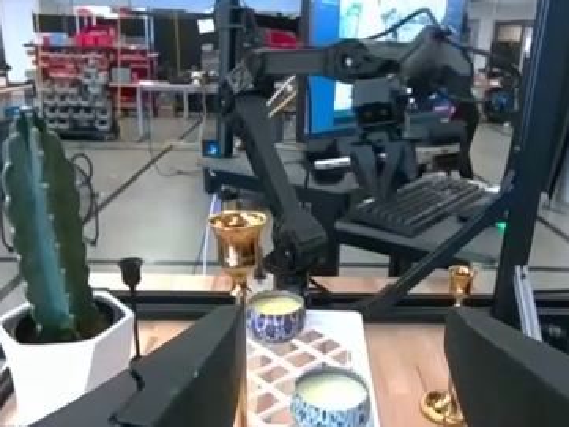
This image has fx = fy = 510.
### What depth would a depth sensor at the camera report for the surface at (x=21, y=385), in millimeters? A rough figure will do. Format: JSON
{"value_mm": 530}

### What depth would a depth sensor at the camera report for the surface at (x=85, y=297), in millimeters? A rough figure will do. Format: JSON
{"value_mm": 547}

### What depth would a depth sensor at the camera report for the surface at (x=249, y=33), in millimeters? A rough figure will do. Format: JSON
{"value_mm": 1178}

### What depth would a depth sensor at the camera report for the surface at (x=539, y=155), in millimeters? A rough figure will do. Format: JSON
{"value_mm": 729}

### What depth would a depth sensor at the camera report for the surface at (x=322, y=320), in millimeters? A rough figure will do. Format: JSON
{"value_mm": 560}

